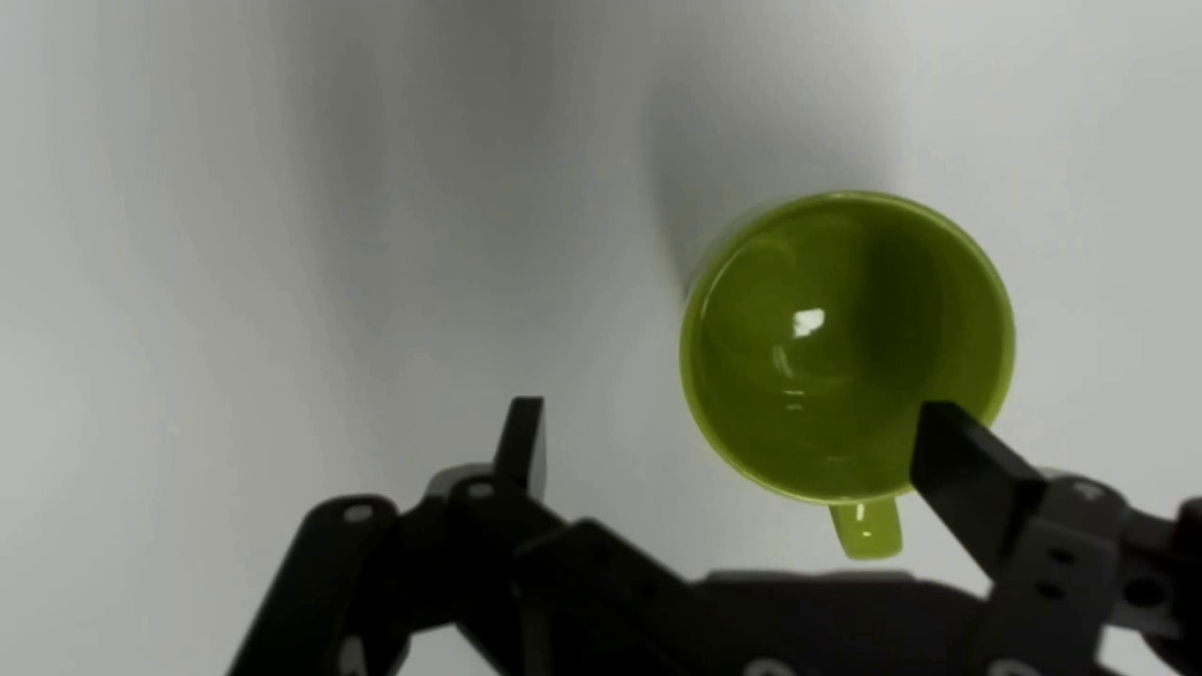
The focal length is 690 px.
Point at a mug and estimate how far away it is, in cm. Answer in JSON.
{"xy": [836, 348], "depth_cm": 27.1}
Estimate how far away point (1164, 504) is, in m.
0.272
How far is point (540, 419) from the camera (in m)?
0.147
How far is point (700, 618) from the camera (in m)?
0.078
